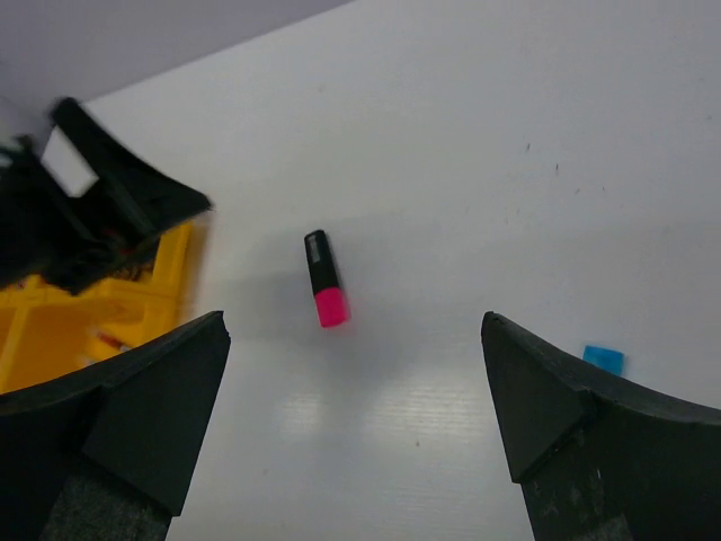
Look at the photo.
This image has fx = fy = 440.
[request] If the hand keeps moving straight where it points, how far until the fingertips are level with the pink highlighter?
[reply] 16.9 centimetres.
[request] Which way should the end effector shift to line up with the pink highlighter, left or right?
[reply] Left.
